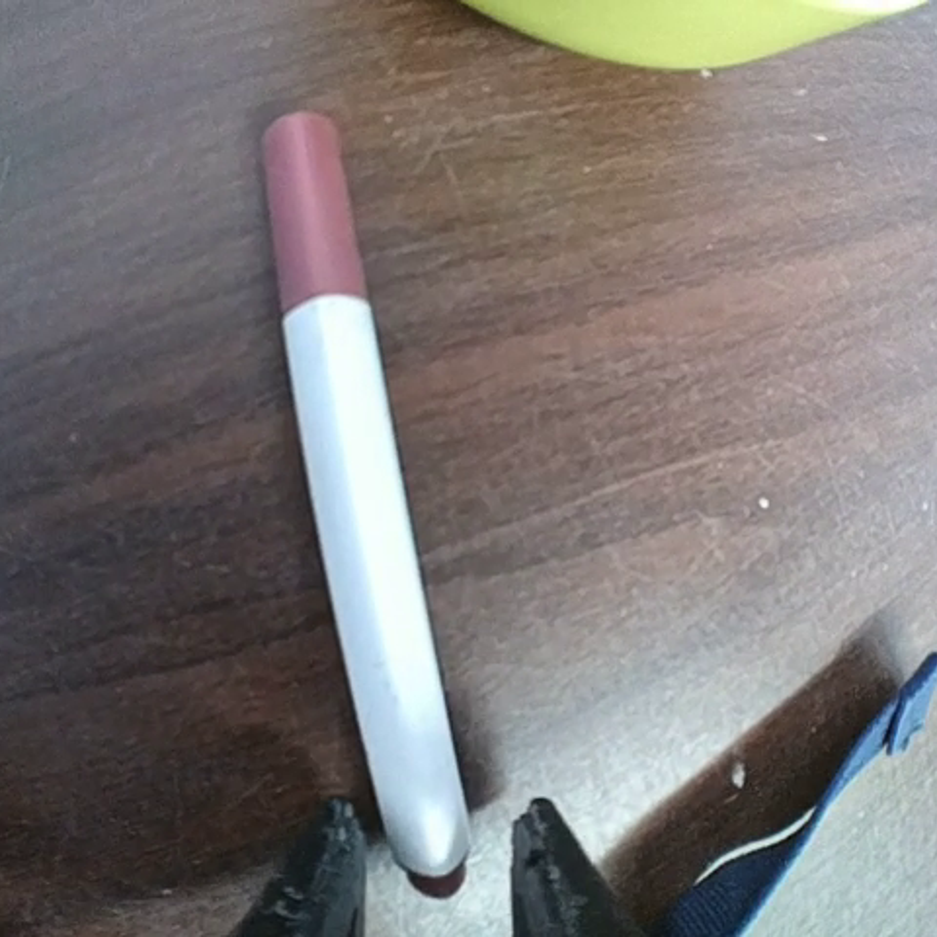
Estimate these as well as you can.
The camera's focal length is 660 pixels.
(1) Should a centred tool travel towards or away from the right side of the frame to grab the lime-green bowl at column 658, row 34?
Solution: towards
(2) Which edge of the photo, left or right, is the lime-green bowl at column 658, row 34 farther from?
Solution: left
